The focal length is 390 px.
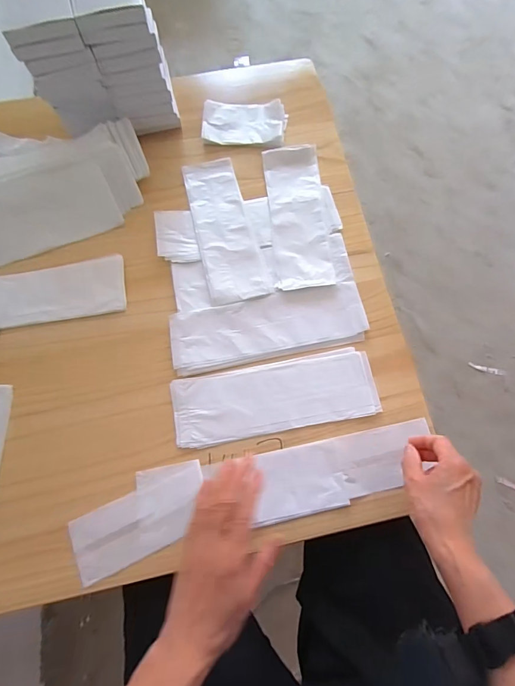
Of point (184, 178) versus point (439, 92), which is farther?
point (439, 92)

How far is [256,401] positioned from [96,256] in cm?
30.8

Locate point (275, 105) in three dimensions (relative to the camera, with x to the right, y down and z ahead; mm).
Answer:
(30, -377, 623)

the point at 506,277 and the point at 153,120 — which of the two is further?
the point at 506,277

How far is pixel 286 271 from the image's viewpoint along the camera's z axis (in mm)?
553

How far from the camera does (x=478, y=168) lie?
3.761 ft

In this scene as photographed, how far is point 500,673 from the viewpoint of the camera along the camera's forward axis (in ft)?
0.914

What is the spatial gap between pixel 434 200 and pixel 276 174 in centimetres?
71.0

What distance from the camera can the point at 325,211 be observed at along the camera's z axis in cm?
57.9

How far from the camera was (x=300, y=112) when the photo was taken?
2.135ft

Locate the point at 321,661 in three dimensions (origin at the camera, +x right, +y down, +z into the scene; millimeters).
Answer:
(76, 371, 450)

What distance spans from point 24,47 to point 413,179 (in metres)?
0.962

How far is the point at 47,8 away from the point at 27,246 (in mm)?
286

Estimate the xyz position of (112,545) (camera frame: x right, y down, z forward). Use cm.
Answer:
(-16.5, 23.2, 46.1)

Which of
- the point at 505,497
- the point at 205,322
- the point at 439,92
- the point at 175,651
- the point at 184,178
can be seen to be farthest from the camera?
the point at 439,92

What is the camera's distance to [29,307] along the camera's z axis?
54.8cm

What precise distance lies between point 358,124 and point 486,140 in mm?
396

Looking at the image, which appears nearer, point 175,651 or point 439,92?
point 175,651

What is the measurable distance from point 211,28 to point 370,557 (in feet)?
5.239

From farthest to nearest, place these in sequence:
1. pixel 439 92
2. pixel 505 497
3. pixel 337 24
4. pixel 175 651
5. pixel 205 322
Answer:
pixel 337 24 > pixel 439 92 > pixel 505 497 > pixel 205 322 > pixel 175 651

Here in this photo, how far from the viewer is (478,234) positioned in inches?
41.98

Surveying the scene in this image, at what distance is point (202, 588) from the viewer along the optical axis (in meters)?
0.335

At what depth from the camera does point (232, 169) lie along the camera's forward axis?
2.016 feet
